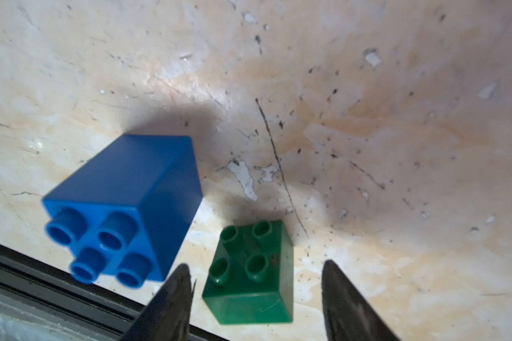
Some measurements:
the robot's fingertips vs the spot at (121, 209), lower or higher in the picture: Lower
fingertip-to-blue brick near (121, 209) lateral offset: Left: 3.7 cm
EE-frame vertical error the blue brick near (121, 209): Up: 4.4 cm
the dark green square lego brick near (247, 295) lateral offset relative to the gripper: Left: 0.3 cm
